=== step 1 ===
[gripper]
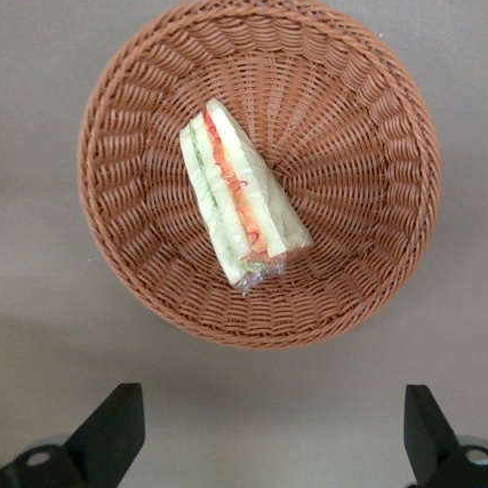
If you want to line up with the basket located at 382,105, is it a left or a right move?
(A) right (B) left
(A)

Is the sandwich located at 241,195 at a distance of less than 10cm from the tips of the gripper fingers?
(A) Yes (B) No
(B)

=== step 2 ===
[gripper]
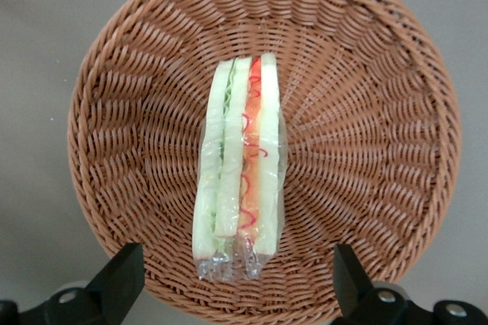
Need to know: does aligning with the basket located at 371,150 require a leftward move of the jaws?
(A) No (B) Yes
(A)

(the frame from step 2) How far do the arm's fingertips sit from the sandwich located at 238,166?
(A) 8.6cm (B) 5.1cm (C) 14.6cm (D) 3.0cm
(B)

